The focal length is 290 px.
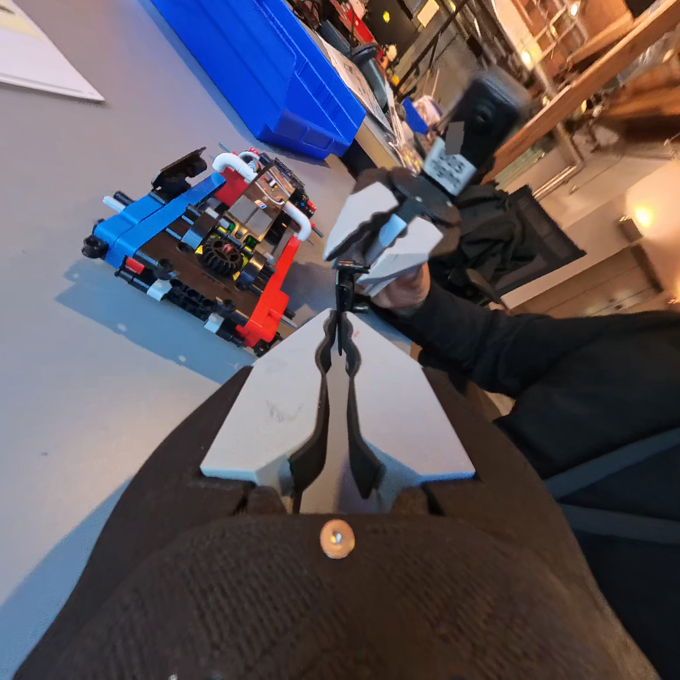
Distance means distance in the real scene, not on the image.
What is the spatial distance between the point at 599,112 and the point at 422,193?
6.976 metres

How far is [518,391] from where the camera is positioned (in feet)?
1.304

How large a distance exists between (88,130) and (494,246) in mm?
1166

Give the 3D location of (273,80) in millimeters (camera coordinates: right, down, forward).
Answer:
(-78, -304, 334)

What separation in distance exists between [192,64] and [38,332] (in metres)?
0.422

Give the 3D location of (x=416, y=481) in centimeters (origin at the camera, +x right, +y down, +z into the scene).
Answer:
(1.7, 3.1, 6.3)

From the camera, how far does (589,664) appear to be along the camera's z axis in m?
0.038

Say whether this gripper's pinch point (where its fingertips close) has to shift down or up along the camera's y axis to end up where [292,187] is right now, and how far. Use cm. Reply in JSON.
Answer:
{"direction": "up", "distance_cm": 9.7}

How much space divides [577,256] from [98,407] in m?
1.461

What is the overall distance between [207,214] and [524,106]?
21.3cm

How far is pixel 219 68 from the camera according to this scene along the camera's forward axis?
14.25 inches

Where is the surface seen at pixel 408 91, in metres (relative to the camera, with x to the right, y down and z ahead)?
(1.116, -4.073, 4.670)

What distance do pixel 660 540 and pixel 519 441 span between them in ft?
0.383

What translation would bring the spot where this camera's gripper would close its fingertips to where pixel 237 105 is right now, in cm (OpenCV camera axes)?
(-13.3, -29.0, 21.8)

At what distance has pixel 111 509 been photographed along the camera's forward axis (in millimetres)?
114

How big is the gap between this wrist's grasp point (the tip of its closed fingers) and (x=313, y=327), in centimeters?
3.9

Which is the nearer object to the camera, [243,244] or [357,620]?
[357,620]

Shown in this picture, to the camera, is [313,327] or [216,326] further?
[216,326]

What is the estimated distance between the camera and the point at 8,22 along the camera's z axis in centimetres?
19.6

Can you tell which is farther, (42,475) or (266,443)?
(42,475)

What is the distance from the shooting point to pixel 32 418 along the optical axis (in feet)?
0.365

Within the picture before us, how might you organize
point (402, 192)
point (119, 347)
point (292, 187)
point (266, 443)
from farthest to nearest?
1. point (402, 192)
2. point (292, 187)
3. point (119, 347)
4. point (266, 443)

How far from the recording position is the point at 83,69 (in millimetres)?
225

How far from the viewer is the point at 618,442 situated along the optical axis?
0.240m

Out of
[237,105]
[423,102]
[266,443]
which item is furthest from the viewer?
[423,102]

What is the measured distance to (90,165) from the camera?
186 millimetres

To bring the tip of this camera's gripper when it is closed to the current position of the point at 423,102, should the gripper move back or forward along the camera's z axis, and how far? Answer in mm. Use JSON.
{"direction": "forward", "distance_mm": 2202}
